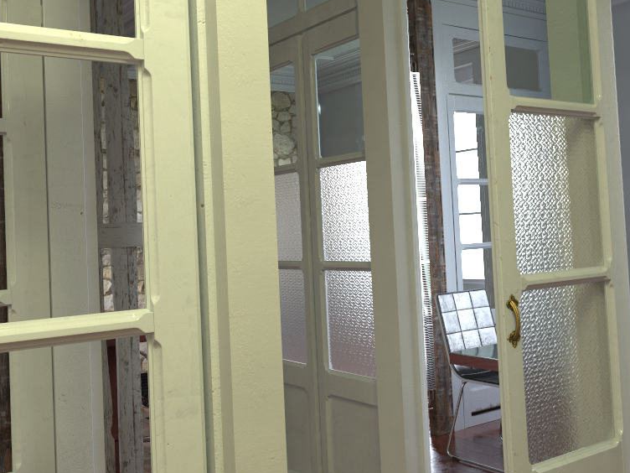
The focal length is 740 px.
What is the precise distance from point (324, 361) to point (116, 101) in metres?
1.64

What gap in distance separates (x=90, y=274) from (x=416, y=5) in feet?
11.1

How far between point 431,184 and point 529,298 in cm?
298

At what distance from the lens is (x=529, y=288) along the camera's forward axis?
181 cm

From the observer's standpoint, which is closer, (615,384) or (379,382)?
(615,384)

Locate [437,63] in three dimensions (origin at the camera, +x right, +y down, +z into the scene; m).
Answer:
(0.80, -1.13, 4.81)

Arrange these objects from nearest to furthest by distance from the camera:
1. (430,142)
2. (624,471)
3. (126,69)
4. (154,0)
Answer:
(154,0)
(624,471)
(126,69)
(430,142)

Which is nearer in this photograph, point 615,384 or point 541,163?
point 541,163

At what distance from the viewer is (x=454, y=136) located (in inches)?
192

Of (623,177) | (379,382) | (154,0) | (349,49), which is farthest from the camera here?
(623,177)

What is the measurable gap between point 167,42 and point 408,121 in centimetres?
158

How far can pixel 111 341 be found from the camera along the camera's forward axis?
14.4 feet

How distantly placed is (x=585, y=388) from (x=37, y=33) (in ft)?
5.08

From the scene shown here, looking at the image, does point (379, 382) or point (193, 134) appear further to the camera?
point (379, 382)

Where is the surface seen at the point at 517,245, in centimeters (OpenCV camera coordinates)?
(48, 2, 179)

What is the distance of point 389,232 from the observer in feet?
8.68

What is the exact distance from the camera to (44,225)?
6.30 feet

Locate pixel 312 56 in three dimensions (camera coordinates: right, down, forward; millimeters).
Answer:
(-9, -767, 3131)

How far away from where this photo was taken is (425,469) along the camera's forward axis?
2672mm

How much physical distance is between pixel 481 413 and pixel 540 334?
3.30 metres

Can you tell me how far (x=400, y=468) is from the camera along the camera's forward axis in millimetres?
2653

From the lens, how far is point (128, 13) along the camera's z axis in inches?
214

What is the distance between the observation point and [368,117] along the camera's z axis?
2710 millimetres
